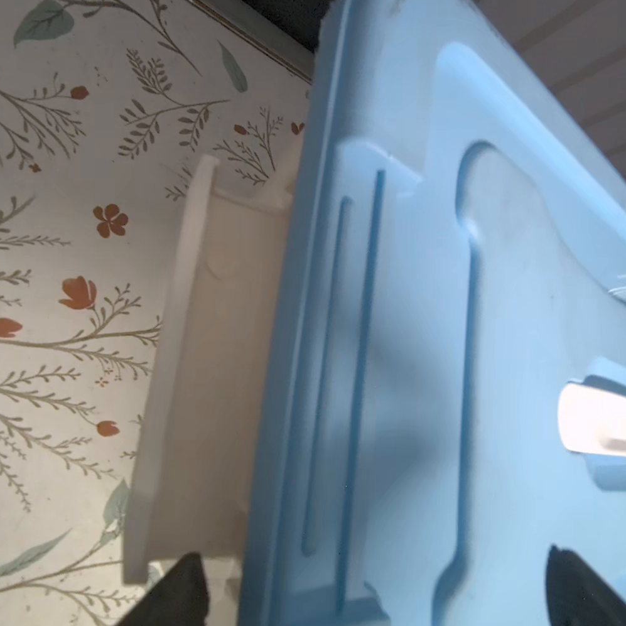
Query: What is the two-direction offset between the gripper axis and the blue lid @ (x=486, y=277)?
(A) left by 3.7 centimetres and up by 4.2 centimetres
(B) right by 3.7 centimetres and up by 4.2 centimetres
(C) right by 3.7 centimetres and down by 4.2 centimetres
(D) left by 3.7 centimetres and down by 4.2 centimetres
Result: (B) right by 3.7 centimetres and up by 4.2 centimetres
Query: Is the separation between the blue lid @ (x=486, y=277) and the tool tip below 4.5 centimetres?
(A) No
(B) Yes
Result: (A) No
